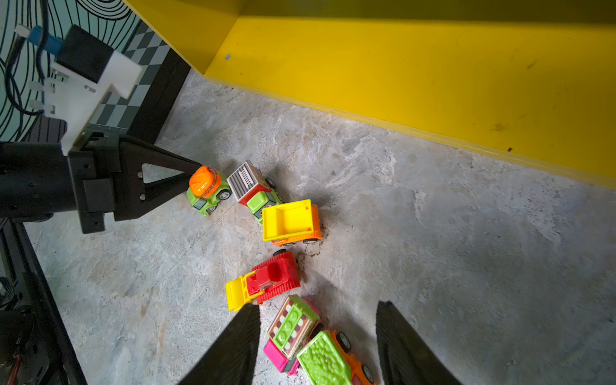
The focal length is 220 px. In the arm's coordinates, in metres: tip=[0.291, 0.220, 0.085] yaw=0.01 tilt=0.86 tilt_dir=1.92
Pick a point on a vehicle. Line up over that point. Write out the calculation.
Vehicle: at (208, 190)
Spot straight below the gripper: (353, 294)
Error right in the image ≈ -0.142 m
Error up in the image ≈ 0.088 m
Image right, in the arm's axes = (cos(yaw), sin(yaw)) = (cos(0.01), sin(0.01)) = (1.000, 0.010)
Image up, in the arm's axes = (-sin(yaw), cos(yaw)) = (-0.010, 1.000)
Move = error right · image right + error up · image up = -0.142 · (1.000, 0.010) + 0.088 · (-0.010, 1.000) = (-0.143, 0.087) m
Goal = tip + move = (0.291, 0.220) + (-0.143, 0.087) = (0.148, 0.307) m
Length of the move = √((-0.143)² + 0.087²) = 0.167 m
Already lined up (within 0.02 m)? 0.167 ≥ 0.02, so no
